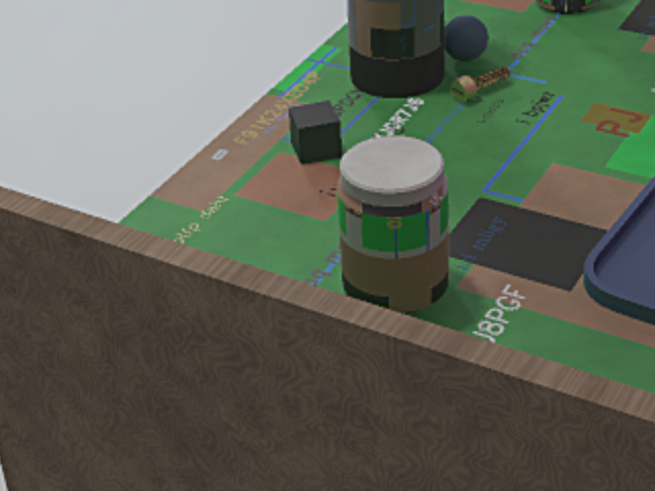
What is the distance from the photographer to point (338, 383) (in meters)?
0.802

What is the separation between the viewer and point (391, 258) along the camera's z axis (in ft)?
3.123

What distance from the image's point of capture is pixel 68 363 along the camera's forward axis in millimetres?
938

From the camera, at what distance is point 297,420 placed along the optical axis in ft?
2.760

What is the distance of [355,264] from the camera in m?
0.971

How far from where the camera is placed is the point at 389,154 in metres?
0.958

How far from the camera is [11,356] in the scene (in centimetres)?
97.3

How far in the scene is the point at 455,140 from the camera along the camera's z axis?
3.854ft

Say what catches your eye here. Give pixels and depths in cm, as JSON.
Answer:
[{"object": "block", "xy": [316, 131], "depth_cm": 114.1}, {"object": "ball", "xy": [465, 37], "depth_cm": 125.6}]
